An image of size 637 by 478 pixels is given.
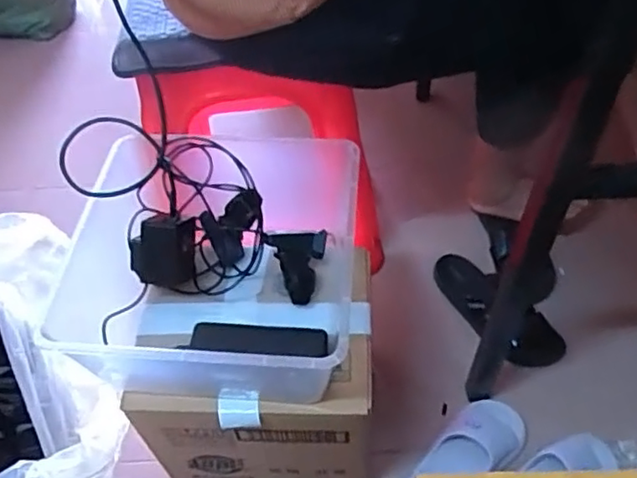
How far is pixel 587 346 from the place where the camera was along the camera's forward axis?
104.1 cm

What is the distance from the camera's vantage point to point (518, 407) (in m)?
0.987

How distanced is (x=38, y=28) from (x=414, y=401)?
4.852 ft

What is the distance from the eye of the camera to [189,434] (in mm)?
726

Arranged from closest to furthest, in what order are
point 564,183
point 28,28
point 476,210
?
point 564,183 < point 476,210 < point 28,28

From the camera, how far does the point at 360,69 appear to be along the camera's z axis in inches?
29.93

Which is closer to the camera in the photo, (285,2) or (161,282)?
(285,2)

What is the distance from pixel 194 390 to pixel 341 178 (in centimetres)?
31.0

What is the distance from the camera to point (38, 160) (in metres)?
1.810

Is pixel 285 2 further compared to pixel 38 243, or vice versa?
pixel 38 243

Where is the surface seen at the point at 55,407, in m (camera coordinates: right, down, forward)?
(-0.361, 0.232, 0.832)

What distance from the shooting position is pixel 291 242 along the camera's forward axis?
76.8 cm

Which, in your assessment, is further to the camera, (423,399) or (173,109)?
(423,399)

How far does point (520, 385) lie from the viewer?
1.002 metres

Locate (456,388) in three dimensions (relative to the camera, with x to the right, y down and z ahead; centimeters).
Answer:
(22.6, 24.5, 99.2)

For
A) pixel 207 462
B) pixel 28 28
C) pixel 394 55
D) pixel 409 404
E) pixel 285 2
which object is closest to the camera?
pixel 285 2

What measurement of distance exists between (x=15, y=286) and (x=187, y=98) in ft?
1.191

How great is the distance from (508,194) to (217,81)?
0.595 meters

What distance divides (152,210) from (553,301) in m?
0.866

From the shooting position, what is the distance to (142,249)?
71.6 centimetres

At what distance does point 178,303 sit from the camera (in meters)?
0.757

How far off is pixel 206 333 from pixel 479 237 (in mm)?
617

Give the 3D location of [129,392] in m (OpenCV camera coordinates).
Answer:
(-0.213, 0.173, 0.684)
